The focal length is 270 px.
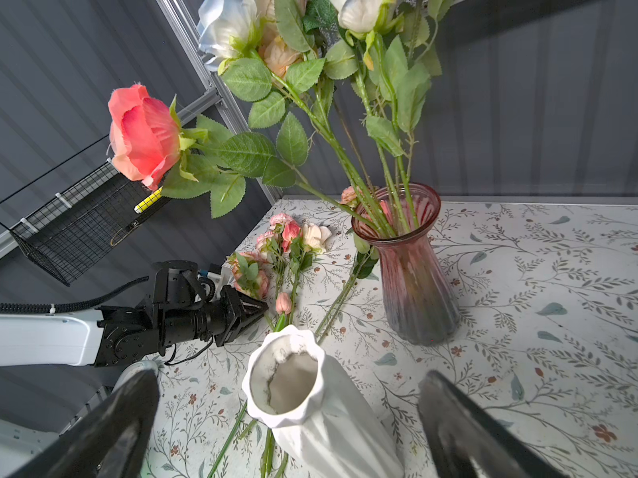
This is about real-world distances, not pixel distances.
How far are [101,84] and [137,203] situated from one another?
293 millimetres

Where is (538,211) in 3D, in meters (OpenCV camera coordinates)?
(0.376, -0.045, 0.513)

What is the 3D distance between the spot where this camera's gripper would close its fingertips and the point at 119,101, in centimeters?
22.7

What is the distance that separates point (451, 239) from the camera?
541 mm

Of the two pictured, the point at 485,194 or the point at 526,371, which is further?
the point at 485,194

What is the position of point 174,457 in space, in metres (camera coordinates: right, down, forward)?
(-0.249, 0.350, 0.439)

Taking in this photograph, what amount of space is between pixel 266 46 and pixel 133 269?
2.051 feet

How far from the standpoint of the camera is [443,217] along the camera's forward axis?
58.8 cm

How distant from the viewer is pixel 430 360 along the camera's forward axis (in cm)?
40.7

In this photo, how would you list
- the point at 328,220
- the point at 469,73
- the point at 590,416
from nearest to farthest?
the point at 590,416
the point at 469,73
the point at 328,220

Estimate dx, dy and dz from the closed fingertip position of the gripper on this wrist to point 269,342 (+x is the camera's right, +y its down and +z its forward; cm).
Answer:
(-3.1, 3.4, 13.2)

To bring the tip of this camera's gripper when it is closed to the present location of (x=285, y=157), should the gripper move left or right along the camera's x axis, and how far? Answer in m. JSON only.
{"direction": "left", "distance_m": 0.024}

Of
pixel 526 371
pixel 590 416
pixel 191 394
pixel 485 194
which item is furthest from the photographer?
pixel 485 194

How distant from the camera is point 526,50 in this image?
42.5cm

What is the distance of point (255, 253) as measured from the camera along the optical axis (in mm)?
764

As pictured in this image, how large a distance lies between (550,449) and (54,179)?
35.04 inches

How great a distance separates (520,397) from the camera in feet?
1.138

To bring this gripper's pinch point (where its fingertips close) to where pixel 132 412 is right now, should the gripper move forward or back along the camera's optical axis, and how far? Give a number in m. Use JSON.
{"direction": "back", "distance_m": 0.023}

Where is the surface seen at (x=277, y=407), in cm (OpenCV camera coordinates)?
(-3.5, 12.9, 22.0)

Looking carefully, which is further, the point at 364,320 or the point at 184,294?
the point at 364,320

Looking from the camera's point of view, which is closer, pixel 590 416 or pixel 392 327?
pixel 590 416

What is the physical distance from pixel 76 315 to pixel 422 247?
1.431 feet

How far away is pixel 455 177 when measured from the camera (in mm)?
618

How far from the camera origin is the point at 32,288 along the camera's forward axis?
0.509m

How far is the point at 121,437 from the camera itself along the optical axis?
6.6cm

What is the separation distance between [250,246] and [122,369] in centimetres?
45.6

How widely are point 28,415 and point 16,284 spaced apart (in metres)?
0.281
